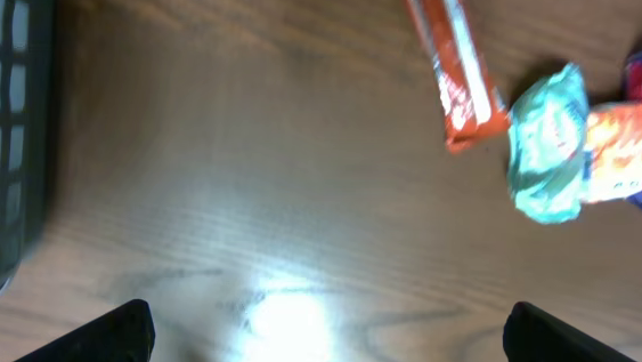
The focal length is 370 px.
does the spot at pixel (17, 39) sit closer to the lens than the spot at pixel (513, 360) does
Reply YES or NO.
NO

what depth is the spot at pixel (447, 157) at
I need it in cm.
30.9

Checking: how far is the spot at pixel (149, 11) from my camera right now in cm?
27.4

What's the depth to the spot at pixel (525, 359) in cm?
8.5

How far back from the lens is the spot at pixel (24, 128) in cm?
24.5

